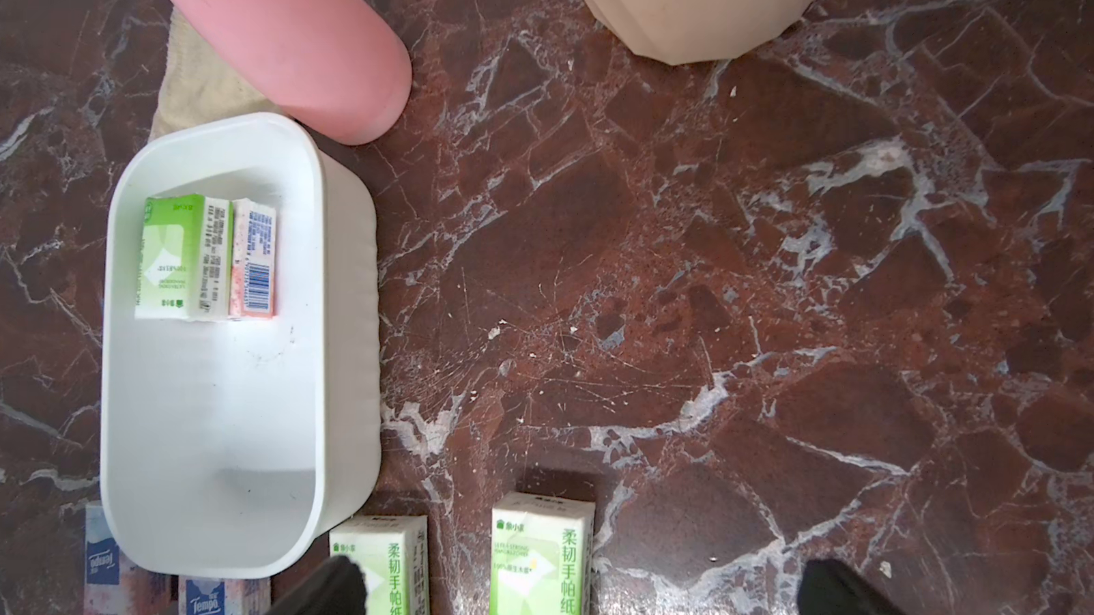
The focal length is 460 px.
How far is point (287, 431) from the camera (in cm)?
32.3
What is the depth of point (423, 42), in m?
0.323
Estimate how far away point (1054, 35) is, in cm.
23.2
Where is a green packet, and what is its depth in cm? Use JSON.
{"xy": [538, 527], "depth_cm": 24.9}
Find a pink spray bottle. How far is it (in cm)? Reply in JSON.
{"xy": [284, 21], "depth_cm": 24.3}
